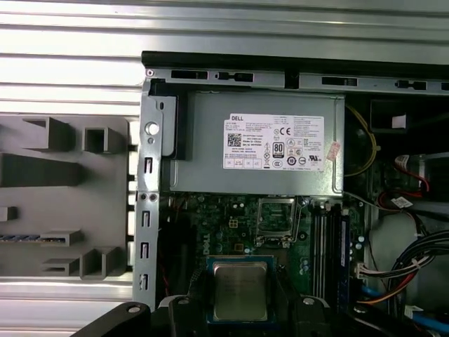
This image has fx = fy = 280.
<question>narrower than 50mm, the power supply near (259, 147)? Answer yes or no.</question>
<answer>no</answer>
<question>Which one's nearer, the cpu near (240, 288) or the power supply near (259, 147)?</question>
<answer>the cpu</answer>
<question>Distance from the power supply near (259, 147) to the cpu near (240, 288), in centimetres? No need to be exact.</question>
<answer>11cm</answer>
